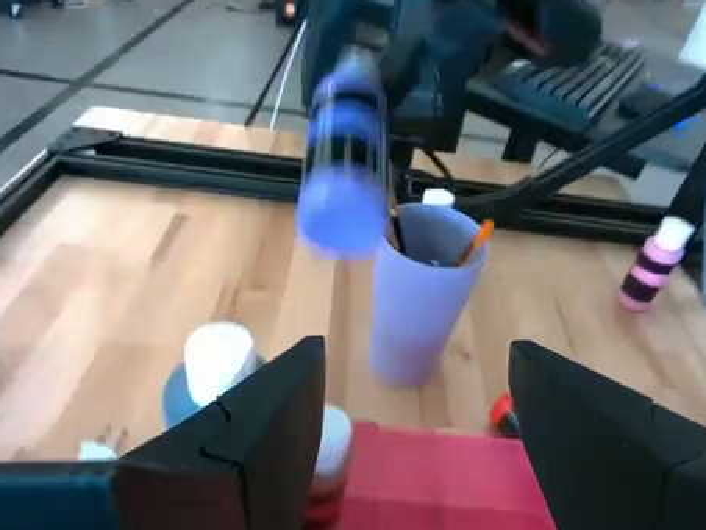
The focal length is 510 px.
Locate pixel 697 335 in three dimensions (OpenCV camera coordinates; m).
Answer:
(0.346, 0.070, 0.489)

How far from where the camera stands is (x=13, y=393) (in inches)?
14.14

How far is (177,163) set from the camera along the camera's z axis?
61.1cm

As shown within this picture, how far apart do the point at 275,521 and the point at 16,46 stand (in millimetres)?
3718

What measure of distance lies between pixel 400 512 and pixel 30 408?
261mm

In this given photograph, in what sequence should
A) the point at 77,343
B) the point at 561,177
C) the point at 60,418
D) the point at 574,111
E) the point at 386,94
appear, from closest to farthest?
the point at 386,94 < the point at 60,418 < the point at 77,343 < the point at 561,177 < the point at 574,111

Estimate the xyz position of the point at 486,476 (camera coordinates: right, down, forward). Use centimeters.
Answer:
(8.6, 13.6, 32.0)

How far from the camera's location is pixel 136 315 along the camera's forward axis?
0.429m

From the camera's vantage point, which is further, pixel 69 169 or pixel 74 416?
pixel 69 169

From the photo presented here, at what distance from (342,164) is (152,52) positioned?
345.2 cm

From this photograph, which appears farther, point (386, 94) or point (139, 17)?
point (139, 17)

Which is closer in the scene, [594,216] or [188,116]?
[594,216]

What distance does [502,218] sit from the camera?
23.12 inches

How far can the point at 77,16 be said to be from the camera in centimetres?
349.0

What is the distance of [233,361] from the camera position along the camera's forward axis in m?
0.198

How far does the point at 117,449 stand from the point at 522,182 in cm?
47.1

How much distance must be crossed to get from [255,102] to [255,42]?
38.36 inches

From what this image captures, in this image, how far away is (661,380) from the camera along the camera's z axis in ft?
1.428

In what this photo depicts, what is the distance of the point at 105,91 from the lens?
268.4 cm

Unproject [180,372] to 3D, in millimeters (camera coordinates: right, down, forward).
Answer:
(-73, 46, 219)

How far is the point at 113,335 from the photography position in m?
0.410

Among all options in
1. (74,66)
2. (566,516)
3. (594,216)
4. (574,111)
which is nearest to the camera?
(566,516)

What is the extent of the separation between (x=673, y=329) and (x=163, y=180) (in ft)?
1.857
